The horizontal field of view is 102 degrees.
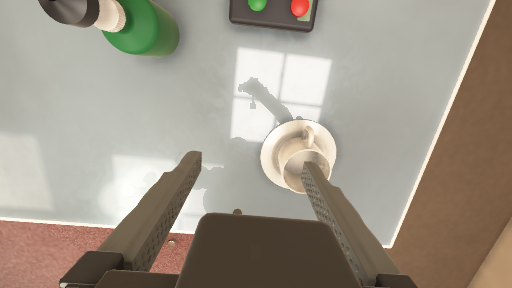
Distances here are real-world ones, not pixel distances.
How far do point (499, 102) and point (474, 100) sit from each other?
0.161 meters

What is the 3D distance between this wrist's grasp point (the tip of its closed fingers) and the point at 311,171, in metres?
0.047

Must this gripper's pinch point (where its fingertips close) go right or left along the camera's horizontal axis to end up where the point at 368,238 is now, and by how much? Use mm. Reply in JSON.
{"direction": "right", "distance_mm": 52}

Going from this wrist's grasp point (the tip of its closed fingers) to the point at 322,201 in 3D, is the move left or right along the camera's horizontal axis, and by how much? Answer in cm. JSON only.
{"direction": "right", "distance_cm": 4.1}

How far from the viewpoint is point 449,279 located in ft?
5.887

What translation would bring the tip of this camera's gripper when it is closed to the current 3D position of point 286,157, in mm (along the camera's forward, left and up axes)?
(247, -64, -9)

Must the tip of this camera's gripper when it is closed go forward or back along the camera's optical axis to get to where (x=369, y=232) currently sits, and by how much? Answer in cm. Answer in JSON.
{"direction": "back", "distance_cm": 7.3}

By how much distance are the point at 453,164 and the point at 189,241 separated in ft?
6.461

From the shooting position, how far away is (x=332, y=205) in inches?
4.42

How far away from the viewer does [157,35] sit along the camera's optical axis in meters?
0.320

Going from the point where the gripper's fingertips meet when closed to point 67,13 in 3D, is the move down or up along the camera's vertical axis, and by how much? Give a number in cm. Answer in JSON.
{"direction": "up", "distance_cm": 14.7}

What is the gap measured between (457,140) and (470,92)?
1.009ft

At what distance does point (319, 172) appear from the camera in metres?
0.148

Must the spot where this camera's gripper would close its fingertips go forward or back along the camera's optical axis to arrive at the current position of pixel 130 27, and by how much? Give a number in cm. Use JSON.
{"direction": "forward", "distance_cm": 12.8}

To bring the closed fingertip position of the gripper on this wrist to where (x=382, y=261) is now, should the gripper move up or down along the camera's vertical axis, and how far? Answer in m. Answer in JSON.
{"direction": "down", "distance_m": 0.027}

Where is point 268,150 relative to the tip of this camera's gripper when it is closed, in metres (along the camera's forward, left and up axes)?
(0.318, -0.032, 0.002)

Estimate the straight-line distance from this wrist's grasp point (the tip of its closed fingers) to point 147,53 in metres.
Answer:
0.297

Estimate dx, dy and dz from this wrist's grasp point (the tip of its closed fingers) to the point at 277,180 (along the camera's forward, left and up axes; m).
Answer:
(0.345, -0.056, -0.073)

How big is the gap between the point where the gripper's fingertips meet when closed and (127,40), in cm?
29.1

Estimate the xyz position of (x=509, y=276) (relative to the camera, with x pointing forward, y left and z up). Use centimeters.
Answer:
(155.7, -190.0, -99.3)
